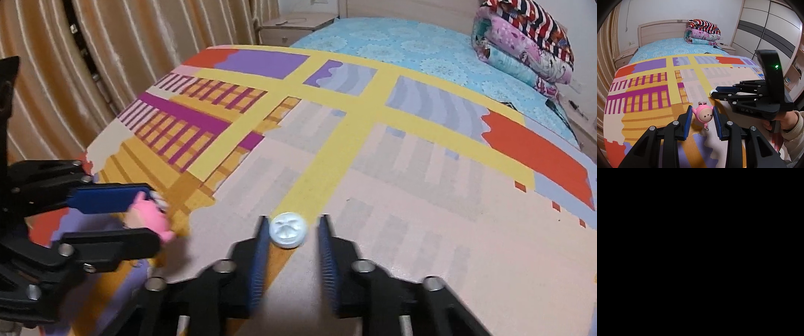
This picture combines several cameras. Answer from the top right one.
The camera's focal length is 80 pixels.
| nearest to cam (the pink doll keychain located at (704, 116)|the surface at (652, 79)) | the pink doll keychain located at (704, 116) |
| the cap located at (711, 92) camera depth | 7.6 inches |
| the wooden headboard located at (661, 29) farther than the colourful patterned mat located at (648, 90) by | 38.2 inches |
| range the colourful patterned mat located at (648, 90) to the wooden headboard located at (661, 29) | 67.3 inches |
